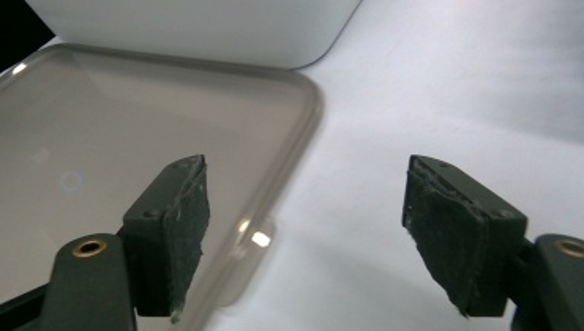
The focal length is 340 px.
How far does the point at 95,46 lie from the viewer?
0.308 m

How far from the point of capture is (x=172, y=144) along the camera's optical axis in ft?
0.680

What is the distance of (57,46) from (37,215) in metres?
0.229

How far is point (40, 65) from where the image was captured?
0.325m

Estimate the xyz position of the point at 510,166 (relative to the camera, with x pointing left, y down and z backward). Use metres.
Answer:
(-0.095, 0.000, -0.152)

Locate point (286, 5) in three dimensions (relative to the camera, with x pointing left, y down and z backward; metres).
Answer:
(0.003, -0.088, -0.188)

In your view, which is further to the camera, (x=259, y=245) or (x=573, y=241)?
(x=259, y=245)

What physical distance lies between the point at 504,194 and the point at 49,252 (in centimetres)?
22.0

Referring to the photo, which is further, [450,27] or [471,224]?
[450,27]

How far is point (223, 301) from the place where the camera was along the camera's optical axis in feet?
0.459

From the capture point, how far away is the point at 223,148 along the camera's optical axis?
195mm

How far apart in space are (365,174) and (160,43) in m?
0.190

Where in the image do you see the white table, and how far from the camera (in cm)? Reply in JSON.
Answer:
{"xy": [458, 74], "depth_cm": 19.4}

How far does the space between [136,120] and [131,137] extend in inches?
0.67

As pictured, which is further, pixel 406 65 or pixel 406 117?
pixel 406 65

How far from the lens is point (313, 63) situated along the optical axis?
229 mm

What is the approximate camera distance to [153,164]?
20.0cm

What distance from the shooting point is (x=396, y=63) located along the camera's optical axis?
210 millimetres
